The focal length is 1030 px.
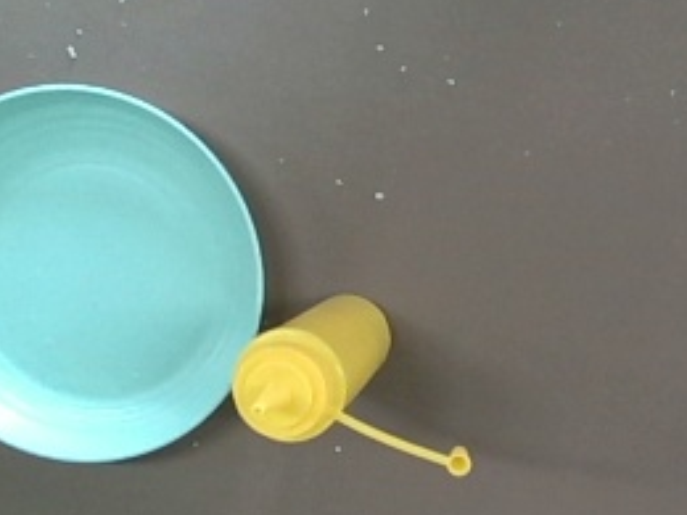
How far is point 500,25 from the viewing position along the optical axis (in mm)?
534

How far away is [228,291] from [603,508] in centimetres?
23.6

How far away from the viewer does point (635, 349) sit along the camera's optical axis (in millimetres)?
535

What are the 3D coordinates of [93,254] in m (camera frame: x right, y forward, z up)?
(-0.131, 0.579, 0.000)

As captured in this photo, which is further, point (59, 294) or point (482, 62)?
point (59, 294)

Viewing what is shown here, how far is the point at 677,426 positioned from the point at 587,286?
3.63 inches

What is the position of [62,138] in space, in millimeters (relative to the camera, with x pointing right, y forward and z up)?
(-144, 569, 61)

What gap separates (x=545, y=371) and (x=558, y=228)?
0.08m

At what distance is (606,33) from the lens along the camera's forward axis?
1.721 feet

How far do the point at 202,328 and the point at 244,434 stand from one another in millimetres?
64

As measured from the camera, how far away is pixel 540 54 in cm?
53.2

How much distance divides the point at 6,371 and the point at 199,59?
200mm

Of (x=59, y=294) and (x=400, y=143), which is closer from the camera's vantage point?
(x=400, y=143)

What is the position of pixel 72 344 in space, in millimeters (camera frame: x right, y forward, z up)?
(-145, 585, -48)

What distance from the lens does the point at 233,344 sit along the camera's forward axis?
55.6 centimetres

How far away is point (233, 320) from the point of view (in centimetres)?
55.7

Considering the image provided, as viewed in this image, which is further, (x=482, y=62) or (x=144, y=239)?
(x=144, y=239)

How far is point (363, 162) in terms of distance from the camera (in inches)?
21.77

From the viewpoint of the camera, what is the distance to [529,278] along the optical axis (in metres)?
0.54

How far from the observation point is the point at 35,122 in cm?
56.5

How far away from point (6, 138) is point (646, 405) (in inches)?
14.42
